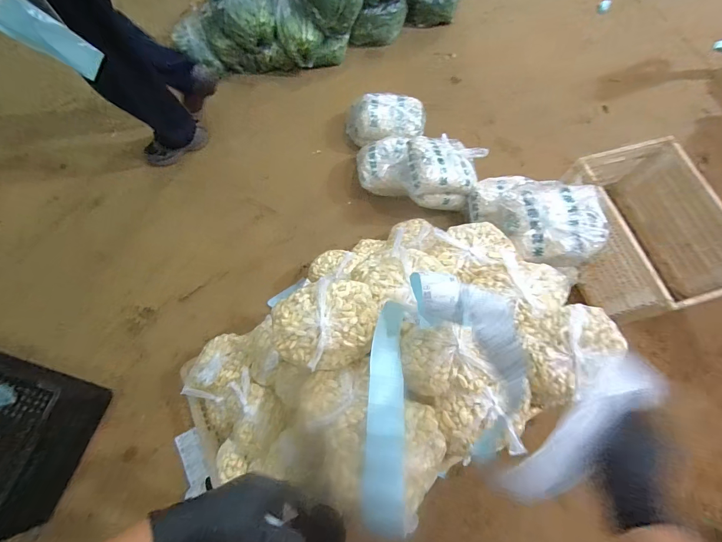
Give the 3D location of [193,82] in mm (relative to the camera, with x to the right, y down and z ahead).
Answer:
(-639, -720, 1291)

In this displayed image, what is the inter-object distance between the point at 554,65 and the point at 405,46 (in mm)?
811

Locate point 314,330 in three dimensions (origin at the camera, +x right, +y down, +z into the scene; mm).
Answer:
(-97, 123, 704)

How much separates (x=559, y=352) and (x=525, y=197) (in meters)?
0.488

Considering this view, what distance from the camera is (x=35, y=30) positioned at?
0.773 m

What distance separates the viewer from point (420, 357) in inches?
27.19

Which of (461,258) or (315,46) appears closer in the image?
(461,258)

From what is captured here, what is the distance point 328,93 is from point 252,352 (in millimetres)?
1225

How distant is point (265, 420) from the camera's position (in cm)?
89.3

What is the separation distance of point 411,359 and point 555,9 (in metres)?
2.292

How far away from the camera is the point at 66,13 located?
792mm

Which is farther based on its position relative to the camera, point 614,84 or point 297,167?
point 614,84

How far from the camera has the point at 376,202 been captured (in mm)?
1439

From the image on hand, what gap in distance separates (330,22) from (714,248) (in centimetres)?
172.1

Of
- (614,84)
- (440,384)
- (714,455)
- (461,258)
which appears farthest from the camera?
(614,84)

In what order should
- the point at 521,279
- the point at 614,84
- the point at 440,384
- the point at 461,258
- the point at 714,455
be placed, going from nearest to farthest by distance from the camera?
the point at 440,384 → the point at 521,279 → the point at 461,258 → the point at 714,455 → the point at 614,84

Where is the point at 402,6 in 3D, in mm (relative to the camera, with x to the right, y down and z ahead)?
(199, -1268, 1621)

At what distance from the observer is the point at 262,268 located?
135.8 centimetres

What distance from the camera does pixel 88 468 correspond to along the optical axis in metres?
1.065

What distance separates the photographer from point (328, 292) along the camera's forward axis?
2.374 feet

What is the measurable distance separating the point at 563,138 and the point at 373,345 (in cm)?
159.5

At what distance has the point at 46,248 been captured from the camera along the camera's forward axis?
1.377 meters

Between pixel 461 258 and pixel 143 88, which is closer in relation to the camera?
pixel 461 258
